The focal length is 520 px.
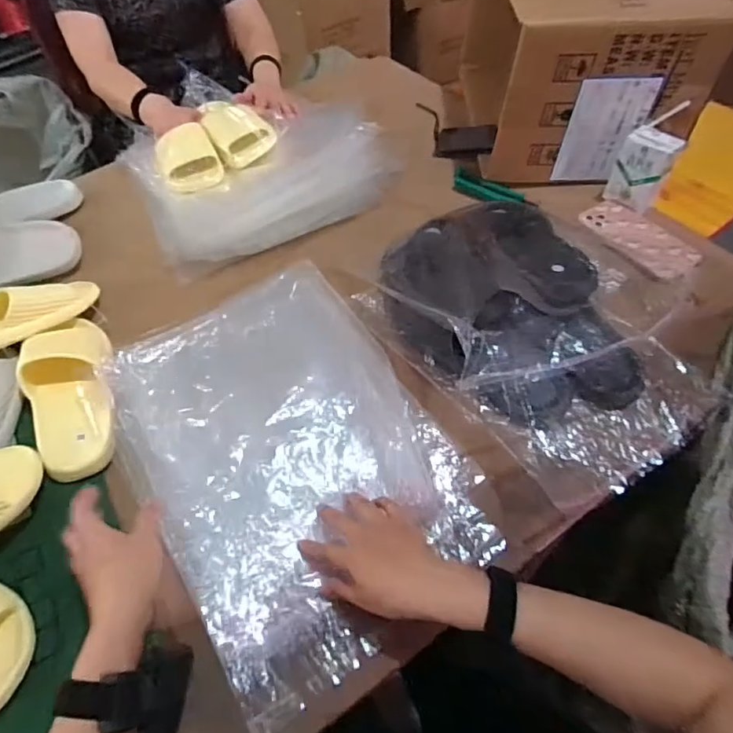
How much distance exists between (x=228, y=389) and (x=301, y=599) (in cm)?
25.6

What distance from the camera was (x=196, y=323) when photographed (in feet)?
2.24

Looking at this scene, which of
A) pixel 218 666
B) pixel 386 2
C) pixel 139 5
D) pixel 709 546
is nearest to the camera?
pixel 218 666

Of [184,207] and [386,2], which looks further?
[386,2]

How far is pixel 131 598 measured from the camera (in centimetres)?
41.5

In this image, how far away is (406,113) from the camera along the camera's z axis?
0.95 m

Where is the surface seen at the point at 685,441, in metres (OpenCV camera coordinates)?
(0.340, 0.079, 0.577)

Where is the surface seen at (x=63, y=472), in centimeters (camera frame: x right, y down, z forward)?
(-34.6, 12.0, 57.4)

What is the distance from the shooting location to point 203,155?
82.2 cm

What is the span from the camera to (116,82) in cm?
95.2

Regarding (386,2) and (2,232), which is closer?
(2,232)

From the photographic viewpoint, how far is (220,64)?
1.04 meters

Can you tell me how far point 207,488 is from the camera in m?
0.56

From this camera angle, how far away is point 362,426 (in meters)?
0.59

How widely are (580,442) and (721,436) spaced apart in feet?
0.47

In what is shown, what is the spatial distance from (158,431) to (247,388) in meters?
0.11

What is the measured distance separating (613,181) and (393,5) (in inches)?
56.81

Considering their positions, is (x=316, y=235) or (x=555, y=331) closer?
(x=555, y=331)

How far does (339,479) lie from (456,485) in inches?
4.89

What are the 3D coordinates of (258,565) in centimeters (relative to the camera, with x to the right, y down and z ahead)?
(-11.1, 20.0, 52.5)

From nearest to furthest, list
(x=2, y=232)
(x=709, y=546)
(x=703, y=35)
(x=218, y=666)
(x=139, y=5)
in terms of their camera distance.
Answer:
(x=218, y=666), (x=709, y=546), (x=703, y=35), (x=2, y=232), (x=139, y=5)

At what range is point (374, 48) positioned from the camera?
1668mm

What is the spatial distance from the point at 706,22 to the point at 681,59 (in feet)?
0.15
